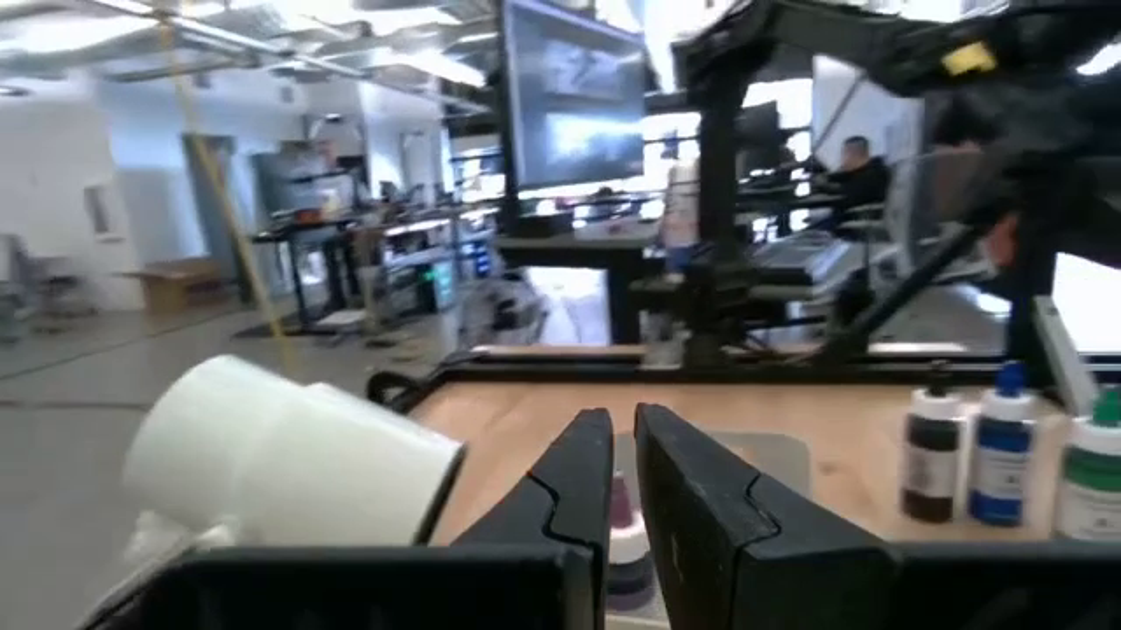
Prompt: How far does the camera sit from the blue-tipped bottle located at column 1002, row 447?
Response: 39 cm.

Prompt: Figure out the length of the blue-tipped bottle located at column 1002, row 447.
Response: 12 cm.

